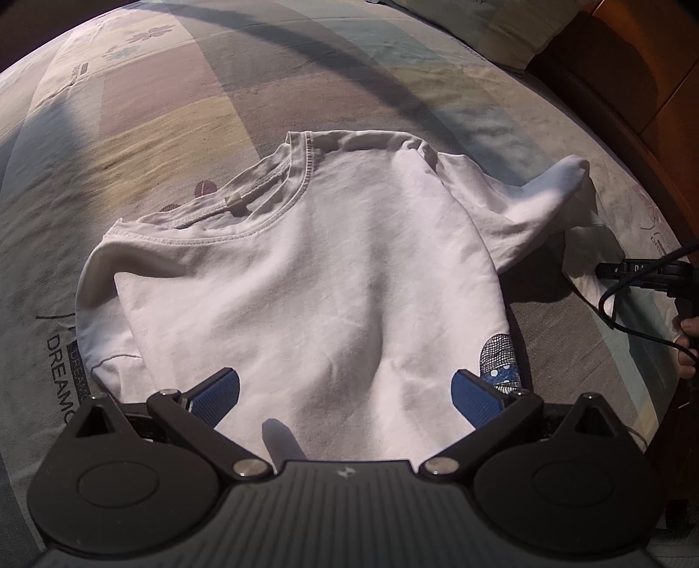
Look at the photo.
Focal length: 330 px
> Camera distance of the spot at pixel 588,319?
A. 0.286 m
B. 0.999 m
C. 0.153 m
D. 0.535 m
A
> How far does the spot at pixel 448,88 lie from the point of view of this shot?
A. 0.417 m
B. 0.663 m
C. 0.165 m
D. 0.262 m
A
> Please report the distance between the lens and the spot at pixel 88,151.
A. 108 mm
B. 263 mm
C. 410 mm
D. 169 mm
B
